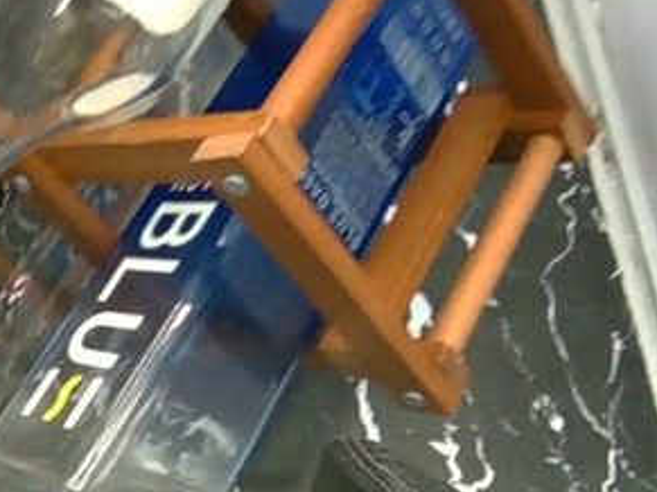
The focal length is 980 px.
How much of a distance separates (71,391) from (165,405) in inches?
1.25

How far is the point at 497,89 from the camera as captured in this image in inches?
15.51

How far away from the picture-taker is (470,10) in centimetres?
36.3

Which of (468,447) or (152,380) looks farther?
(468,447)

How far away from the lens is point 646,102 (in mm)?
625

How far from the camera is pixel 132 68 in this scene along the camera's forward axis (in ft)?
1.00

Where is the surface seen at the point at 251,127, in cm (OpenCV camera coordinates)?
(-2.2, -3.2, 26.9)

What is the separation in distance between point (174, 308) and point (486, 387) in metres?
0.25

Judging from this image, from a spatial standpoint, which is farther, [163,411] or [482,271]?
[482,271]

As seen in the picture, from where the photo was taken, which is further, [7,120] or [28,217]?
[28,217]

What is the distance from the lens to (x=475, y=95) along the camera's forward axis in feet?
1.30

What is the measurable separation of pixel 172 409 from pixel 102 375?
2.4 centimetres

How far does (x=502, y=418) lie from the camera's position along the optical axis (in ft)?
1.67

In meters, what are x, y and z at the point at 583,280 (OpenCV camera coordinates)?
(0.127, 0.020, 0.550)

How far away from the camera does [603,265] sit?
55.7 cm

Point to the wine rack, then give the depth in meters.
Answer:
(263, 156), 0.270 meters

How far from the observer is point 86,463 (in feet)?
0.92

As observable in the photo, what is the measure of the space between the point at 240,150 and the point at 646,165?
0.39m
